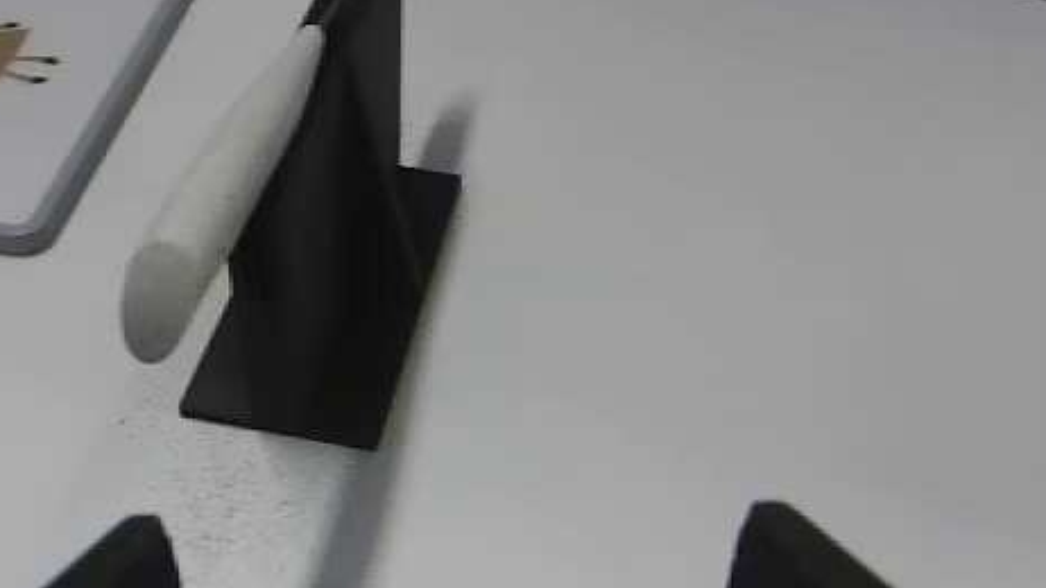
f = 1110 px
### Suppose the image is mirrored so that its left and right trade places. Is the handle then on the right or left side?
right

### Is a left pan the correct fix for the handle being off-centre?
yes

